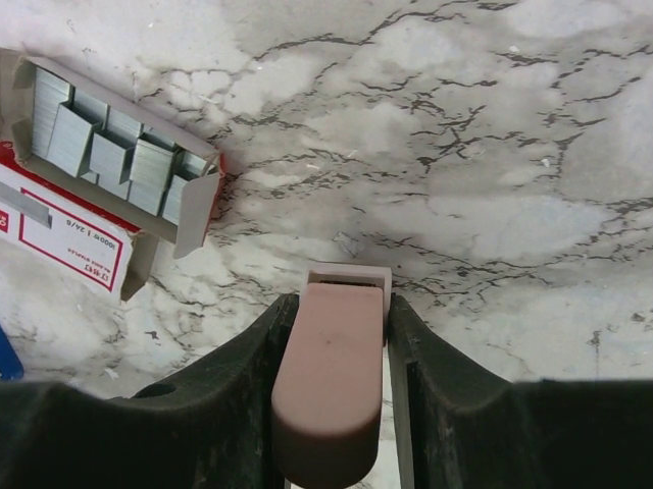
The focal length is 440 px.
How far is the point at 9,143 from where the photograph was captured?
0.567 ft

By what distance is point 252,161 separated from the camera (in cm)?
15.9

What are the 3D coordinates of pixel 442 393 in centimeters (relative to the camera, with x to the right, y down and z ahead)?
(1.7, 2.2, 6.5)

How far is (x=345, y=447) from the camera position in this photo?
0.086 m

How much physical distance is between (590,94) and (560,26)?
0.068 ft

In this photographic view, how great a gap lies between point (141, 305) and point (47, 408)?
0.617ft

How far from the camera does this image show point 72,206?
0.169 meters

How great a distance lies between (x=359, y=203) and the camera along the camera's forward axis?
156 millimetres

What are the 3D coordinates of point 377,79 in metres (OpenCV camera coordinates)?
(0.016, -0.050, 0.134)

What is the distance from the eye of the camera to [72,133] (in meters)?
0.158

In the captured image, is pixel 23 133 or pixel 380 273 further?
pixel 23 133

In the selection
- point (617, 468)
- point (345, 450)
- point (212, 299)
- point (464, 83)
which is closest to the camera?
point (617, 468)

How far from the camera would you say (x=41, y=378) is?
262 millimetres

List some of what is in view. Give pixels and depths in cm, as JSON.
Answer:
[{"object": "pink-and-white box", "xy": [53, 239], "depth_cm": 18.1}]

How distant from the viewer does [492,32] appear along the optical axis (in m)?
0.119

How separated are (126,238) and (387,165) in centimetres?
10.0

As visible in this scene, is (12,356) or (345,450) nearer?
(345,450)

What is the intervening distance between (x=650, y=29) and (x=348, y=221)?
0.342 ft
